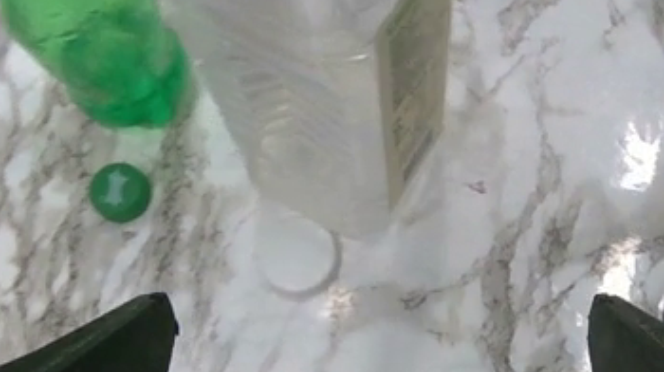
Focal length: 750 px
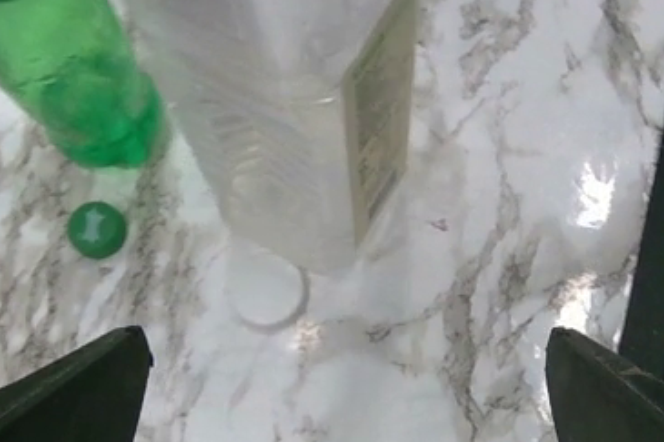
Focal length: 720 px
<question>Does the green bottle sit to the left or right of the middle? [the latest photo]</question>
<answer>left</answer>
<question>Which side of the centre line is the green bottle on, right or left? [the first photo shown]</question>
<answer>left</answer>
